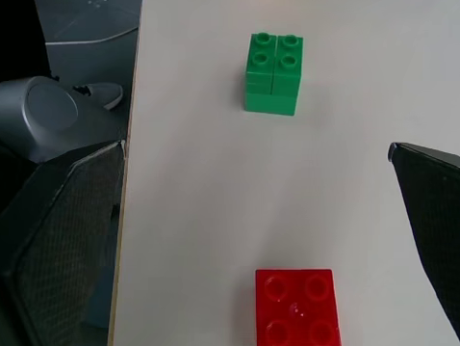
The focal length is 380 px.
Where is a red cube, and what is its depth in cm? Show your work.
Location: (295, 300)
Edges: (256, 313), (336, 313)
Span in pixels = 336 - 256 = 80 px
Actual span ≈ 3.1 cm
Depth = focal length * actual span / span in pixels = 380 * 3.1 / 80 = 14.7 cm
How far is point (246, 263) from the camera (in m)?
0.185
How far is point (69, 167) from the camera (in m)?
0.073
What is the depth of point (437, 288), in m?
0.080
